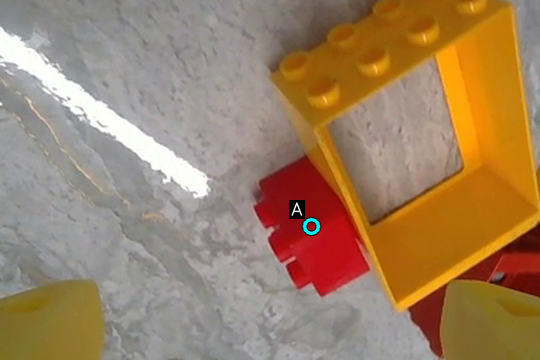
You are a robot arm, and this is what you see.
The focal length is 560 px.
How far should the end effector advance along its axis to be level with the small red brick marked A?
6.8 centimeters
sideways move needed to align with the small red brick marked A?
right 1.2 centimeters
